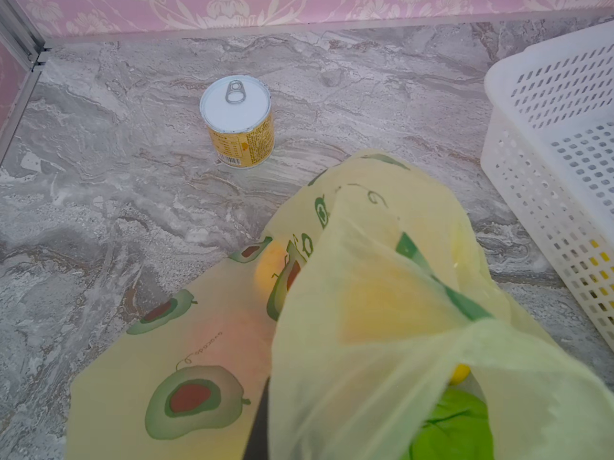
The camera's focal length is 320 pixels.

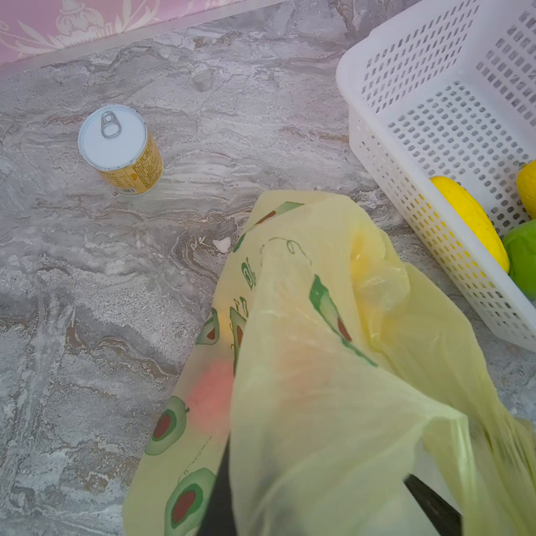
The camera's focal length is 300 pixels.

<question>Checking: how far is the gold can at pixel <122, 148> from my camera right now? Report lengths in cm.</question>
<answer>32.4</answer>
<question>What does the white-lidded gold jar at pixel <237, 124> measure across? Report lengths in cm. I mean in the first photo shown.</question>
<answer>6.9</answer>
